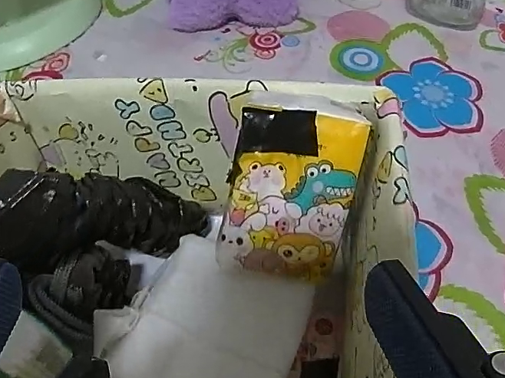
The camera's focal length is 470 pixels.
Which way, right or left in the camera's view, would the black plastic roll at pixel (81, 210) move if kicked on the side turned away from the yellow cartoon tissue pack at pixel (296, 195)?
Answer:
right
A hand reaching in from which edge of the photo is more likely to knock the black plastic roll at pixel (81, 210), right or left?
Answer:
left
